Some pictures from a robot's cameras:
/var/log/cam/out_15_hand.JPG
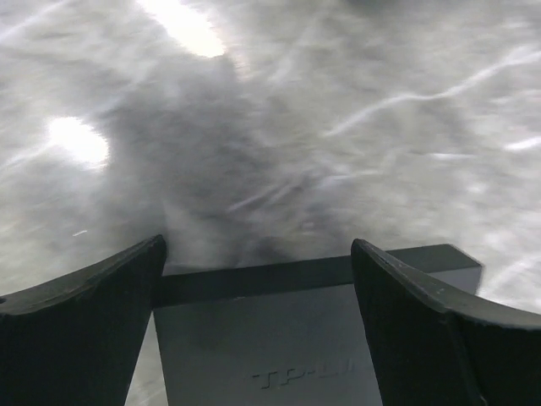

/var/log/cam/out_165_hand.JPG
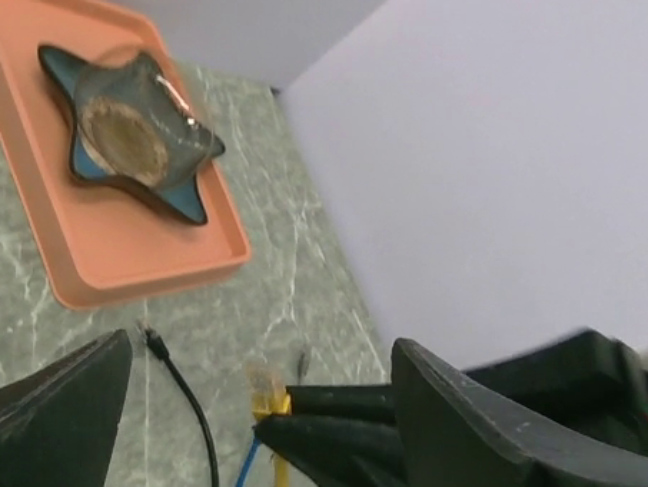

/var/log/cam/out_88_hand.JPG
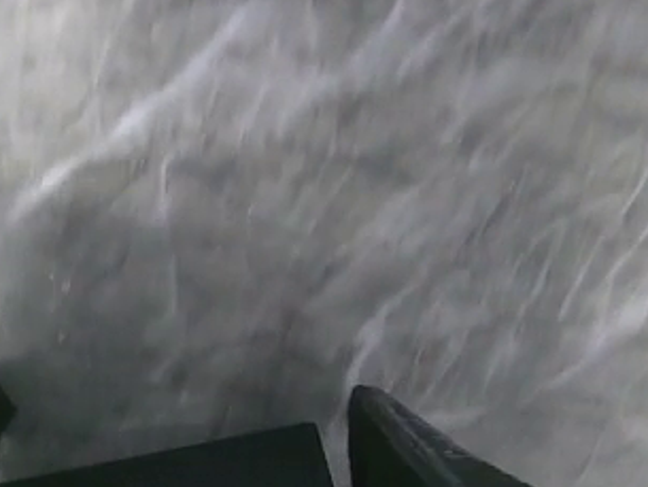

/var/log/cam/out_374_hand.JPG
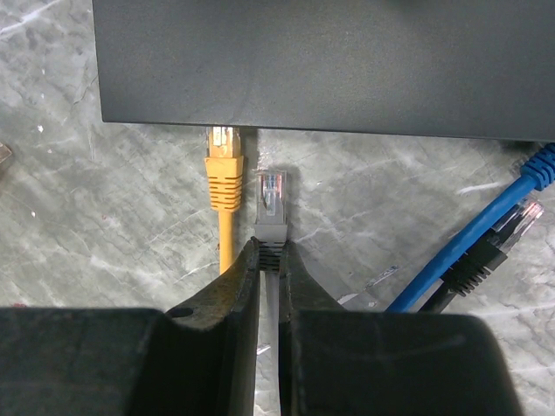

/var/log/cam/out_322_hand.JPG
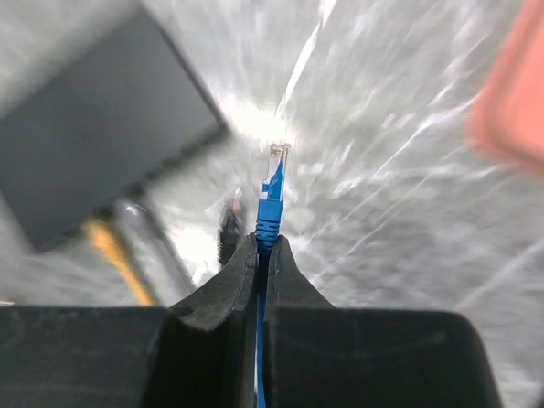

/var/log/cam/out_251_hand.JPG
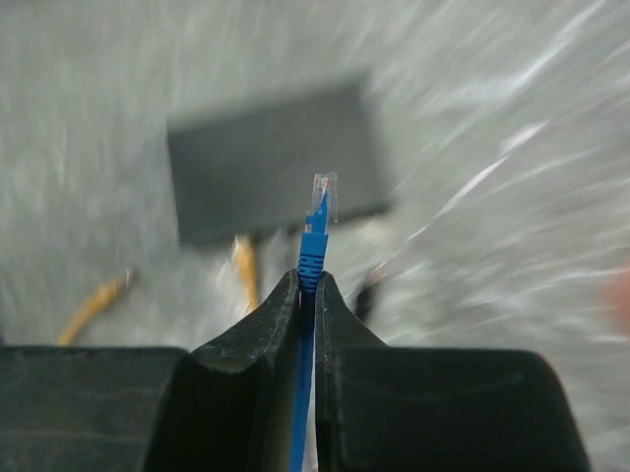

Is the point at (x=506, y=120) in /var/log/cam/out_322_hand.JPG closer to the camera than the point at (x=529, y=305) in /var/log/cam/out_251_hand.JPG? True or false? True.
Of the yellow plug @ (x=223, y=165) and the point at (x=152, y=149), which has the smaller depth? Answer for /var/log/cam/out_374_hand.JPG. The yellow plug @ (x=223, y=165).
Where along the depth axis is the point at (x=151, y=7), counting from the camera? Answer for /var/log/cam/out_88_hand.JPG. 130 mm.
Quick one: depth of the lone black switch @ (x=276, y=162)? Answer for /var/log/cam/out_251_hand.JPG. 276 mm.
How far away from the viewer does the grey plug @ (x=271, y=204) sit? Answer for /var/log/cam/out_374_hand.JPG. 142 mm.
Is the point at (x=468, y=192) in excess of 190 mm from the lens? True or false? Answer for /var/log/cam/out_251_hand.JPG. True.
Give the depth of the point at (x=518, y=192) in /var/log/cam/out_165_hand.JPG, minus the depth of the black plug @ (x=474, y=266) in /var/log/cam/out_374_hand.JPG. 648 mm.
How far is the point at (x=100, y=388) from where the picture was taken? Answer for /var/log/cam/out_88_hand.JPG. 147 mm.
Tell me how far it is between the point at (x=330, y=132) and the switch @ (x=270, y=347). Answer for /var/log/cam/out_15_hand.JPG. 103 mm.
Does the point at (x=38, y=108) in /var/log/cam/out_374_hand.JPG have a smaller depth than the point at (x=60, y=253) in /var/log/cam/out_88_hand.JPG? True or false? False.
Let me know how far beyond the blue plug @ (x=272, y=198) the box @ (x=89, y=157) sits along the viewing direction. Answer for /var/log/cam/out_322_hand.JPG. 99 mm.
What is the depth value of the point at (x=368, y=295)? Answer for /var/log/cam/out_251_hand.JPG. 279 mm.
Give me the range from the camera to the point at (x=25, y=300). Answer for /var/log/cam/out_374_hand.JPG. 191 mm.
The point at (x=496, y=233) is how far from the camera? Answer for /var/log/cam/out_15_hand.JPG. 191 mm.
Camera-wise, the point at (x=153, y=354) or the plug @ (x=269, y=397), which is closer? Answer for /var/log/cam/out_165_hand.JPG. The plug @ (x=269, y=397).
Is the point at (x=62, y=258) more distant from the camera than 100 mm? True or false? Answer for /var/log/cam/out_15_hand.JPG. True.
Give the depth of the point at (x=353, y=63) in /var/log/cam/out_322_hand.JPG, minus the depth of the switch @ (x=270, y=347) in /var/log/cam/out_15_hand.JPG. 77 mm.
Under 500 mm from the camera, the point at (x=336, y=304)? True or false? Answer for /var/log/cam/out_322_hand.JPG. True.
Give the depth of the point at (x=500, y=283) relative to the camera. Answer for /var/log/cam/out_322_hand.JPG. 229 mm.
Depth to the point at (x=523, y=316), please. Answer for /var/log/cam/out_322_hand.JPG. 228 mm.
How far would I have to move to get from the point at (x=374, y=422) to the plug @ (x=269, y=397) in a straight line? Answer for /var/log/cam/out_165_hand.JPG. 39 mm.
